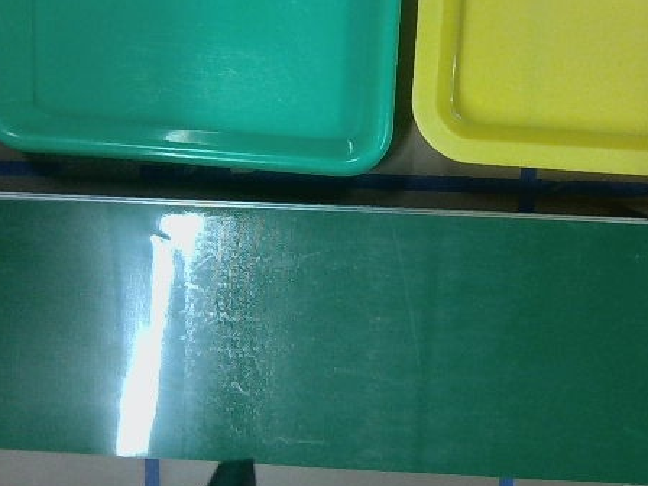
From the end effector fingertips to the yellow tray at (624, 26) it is 32.6 cm.
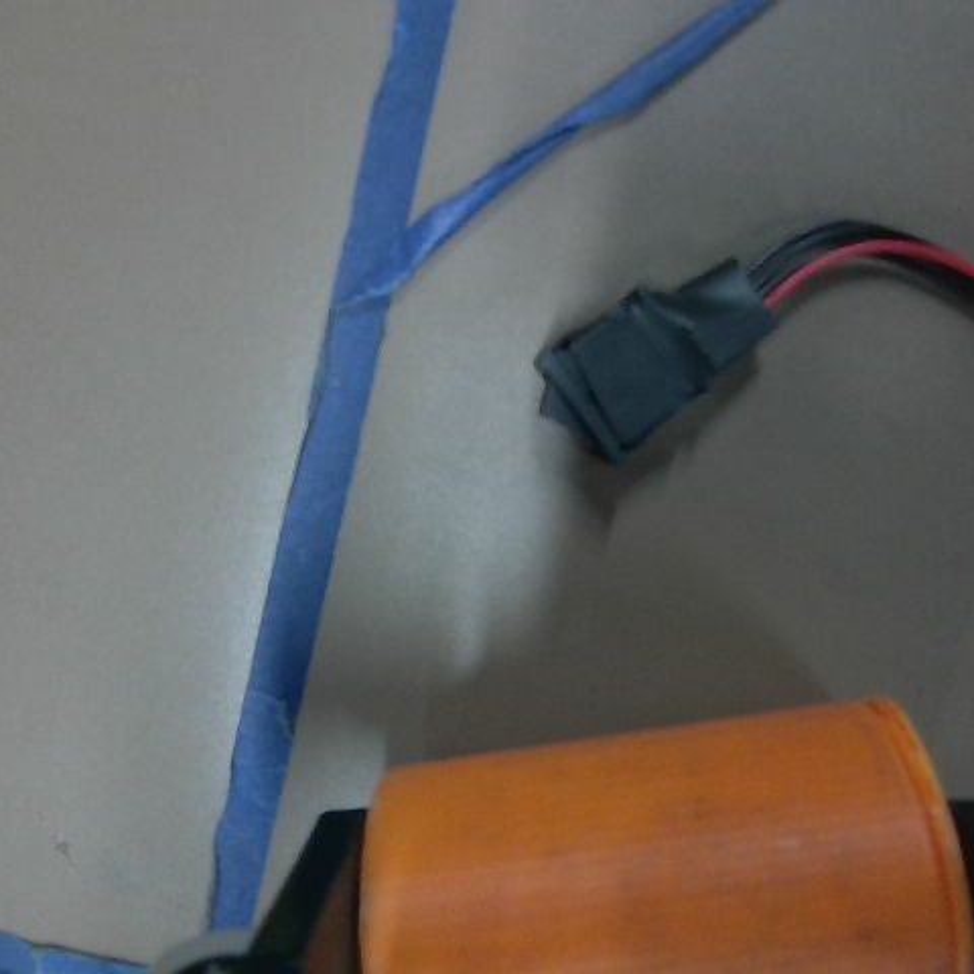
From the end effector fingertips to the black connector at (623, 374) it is 7.7 cm.
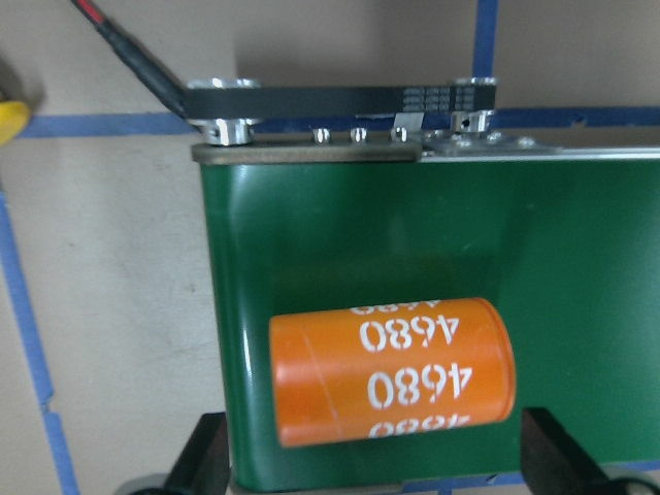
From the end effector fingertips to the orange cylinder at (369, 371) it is 1.8 cm.
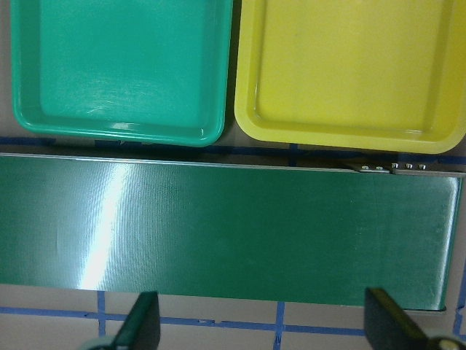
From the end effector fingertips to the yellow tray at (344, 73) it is 31.9 cm.
